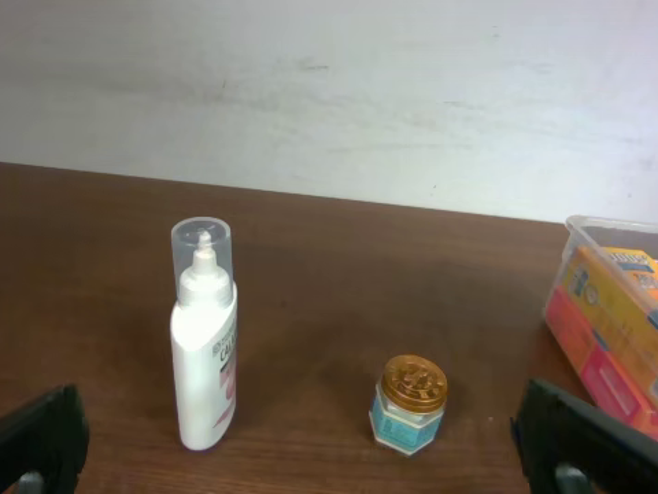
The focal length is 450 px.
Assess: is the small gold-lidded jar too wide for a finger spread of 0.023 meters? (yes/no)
Yes.
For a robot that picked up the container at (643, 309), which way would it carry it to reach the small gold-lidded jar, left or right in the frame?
left
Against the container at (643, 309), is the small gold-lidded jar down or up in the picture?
down
